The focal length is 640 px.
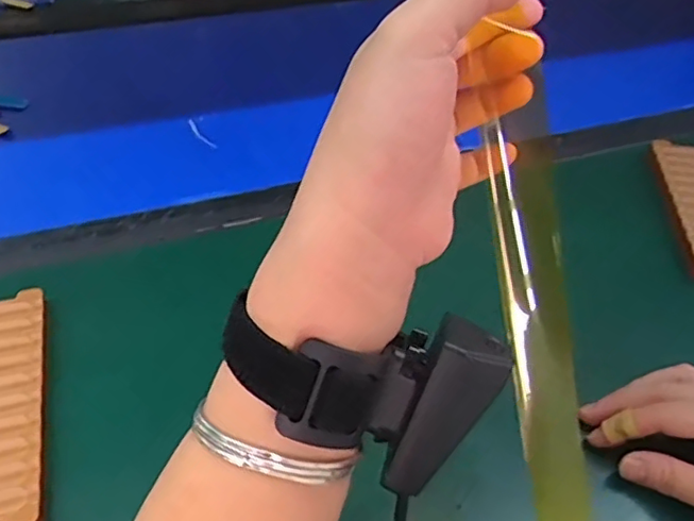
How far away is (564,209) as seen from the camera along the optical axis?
2.062 feet

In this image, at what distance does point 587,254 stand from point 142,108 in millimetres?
462

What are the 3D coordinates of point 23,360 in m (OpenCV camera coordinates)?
(-0.204, 0.063, 0.396)

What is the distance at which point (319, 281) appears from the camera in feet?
0.687

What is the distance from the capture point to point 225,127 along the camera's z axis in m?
0.612

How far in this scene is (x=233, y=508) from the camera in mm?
223

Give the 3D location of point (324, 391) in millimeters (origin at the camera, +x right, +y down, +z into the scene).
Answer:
(-8, 44, 214)

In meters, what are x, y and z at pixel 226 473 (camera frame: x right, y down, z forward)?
(-0.042, 0.075, 0.222)

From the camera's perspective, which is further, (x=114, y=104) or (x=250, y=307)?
(x=114, y=104)

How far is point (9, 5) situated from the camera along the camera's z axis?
79.6cm

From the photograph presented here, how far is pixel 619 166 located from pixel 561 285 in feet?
0.436

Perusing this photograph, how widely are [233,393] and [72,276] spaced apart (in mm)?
273

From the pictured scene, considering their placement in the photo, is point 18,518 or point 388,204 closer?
point 388,204

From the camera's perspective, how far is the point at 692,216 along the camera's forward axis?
55.6 centimetres

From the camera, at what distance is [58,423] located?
1.227 ft

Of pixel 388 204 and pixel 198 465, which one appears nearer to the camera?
pixel 388 204

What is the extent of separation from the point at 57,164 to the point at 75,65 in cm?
14.8

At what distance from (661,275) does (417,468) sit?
19.05 inches

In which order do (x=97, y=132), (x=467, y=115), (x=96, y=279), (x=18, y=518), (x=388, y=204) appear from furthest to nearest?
(x=97, y=132)
(x=96, y=279)
(x=18, y=518)
(x=467, y=115)
(x=388, y=204)

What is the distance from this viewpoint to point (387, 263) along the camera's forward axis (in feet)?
0.704

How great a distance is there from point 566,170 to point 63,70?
1.707 ft

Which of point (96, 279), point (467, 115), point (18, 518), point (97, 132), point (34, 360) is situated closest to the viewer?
point (467, 115)

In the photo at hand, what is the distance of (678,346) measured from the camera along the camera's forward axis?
0.667 metres
